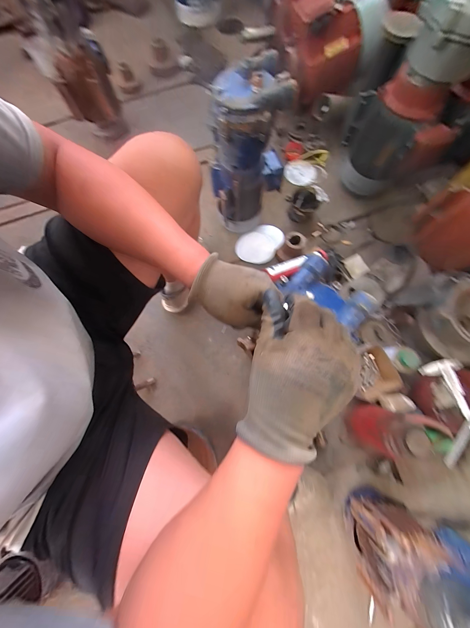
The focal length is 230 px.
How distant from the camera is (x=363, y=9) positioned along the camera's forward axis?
907 millimetres

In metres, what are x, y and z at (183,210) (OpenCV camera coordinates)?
(-0.106, -0.211, 0.476)

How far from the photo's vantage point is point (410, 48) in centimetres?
68.3

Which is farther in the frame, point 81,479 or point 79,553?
point 81,479

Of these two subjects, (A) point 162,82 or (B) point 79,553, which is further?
(A) point 162,82

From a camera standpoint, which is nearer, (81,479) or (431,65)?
(81,479)

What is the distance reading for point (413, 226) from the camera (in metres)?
0.848

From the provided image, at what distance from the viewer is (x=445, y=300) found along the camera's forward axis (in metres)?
0.741

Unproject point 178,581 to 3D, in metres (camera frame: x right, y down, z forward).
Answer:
(-0.044, 0.207, 0.182)

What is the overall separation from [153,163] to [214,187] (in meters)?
0.477

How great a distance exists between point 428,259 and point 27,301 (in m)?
1.057

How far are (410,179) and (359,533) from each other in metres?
1.214

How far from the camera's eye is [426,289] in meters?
0.782

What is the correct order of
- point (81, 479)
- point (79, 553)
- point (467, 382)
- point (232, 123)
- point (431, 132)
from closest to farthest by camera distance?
1. point (79, 553)
2. point (81, 479)
3. point (232, 123)
4. point (431, 132)
5. point (467, 382)

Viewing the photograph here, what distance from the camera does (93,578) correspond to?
0.259 meters

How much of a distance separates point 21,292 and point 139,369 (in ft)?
2.089

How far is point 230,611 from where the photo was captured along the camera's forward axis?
17.4 cm

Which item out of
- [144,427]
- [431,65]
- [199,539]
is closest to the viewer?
[199,539]

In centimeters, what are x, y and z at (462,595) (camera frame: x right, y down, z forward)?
(40.0, 49.5, 41.2)

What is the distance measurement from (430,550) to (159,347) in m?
0.879

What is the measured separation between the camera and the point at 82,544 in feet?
0.921

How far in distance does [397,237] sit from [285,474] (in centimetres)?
101.6

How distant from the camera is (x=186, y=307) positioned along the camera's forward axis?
865 millimetres
